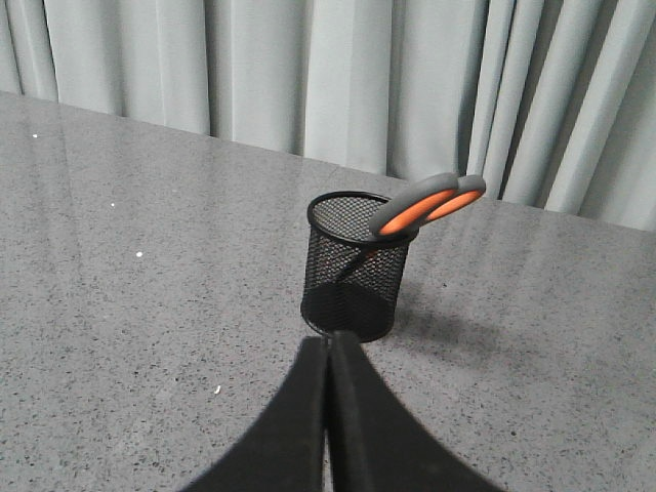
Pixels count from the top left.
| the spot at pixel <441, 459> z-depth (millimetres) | 67 |
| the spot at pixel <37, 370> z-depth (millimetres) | 341 |
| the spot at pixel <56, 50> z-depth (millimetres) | 793 |
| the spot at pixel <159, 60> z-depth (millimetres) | 763 |
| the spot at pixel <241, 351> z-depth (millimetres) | 380 |
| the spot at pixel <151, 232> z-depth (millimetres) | 513 |
